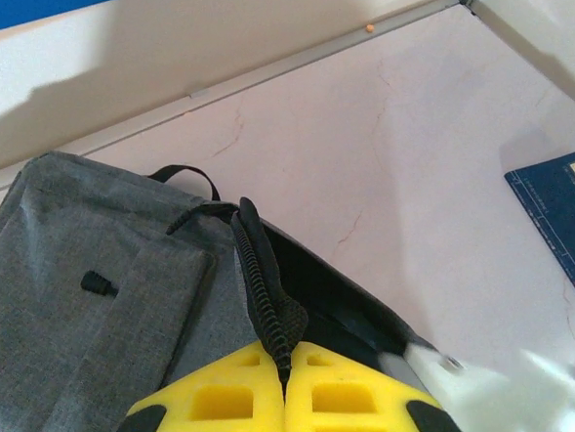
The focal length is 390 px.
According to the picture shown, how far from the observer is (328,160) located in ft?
1.499

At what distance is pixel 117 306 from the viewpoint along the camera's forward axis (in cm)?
30.1

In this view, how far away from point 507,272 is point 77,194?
17.67 inches

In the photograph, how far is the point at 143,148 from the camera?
1.400 ft

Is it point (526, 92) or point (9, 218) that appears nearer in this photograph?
point (9, 218)

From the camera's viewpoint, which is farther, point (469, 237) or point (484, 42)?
point (484, 42)

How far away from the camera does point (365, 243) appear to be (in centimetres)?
41.5

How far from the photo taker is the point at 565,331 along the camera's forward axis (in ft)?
1.330

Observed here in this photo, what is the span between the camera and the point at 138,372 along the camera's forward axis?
279 millimetres

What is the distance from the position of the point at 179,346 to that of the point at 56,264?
0.123m

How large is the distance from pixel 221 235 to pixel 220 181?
91mm

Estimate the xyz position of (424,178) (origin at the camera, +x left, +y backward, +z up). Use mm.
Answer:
(-165, -467, 45)

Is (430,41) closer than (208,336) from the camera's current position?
No

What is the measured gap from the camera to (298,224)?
413mm

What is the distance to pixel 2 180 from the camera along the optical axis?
0.389 meters

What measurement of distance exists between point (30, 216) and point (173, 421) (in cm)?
33.9

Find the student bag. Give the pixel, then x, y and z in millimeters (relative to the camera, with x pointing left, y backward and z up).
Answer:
(75, 318), at (165, -293, -79)

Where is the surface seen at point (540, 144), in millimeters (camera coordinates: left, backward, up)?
(-344, -525, 98)
